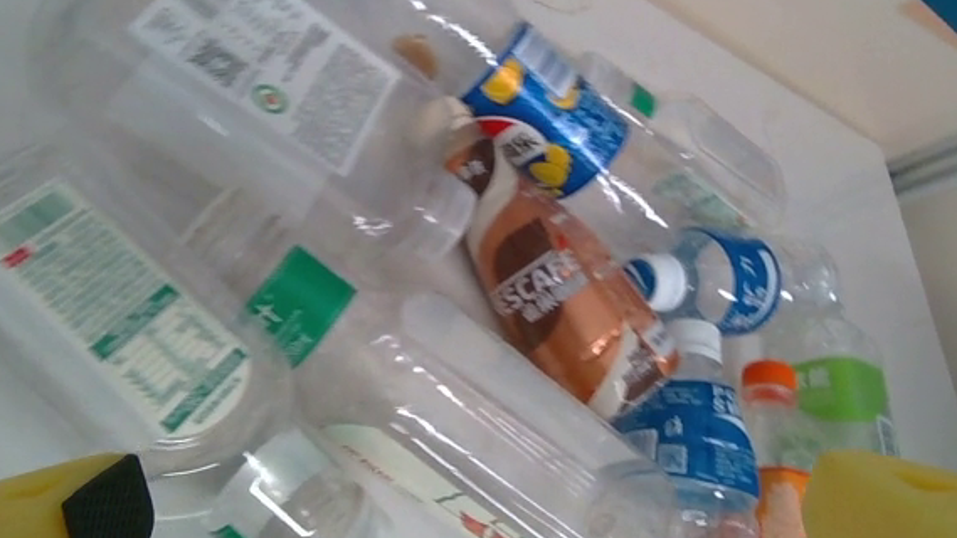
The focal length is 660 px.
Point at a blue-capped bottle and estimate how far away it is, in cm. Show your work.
Position in the image: (446, 17)
Opposite edges: (476, 115), (543, 38)
Size in the image = √((543 − 476)² + (115 − 38)²) = 102 px
Actual size ≈ 5.0 cm
Depth = focal length × actual size ÷ size in the image = 660 × 5.0 ÷ 102 = 32.4 cm
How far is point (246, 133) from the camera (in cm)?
22.3
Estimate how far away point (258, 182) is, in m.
0.230
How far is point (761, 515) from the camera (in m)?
0.327
